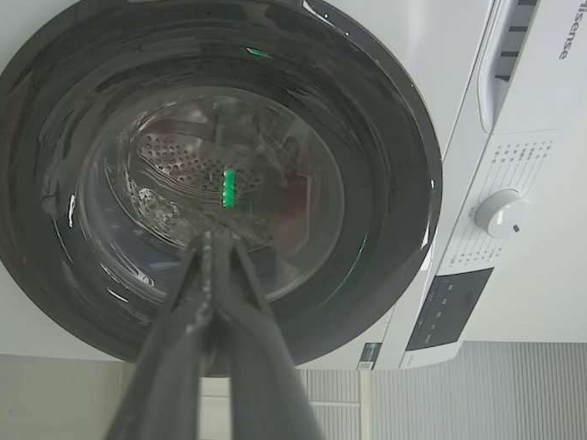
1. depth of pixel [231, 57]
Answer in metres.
0.366
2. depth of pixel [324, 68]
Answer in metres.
0.375
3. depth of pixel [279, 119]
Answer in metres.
0.428
